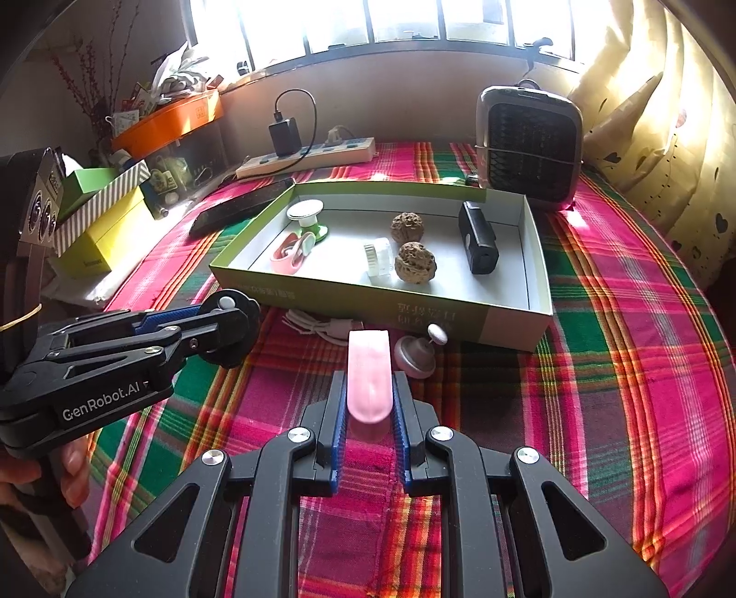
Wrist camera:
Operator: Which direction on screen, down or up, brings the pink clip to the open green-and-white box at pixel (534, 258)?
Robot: up
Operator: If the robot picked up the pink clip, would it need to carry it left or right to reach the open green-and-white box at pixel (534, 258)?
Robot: right
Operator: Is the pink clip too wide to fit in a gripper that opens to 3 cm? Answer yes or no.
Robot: No.
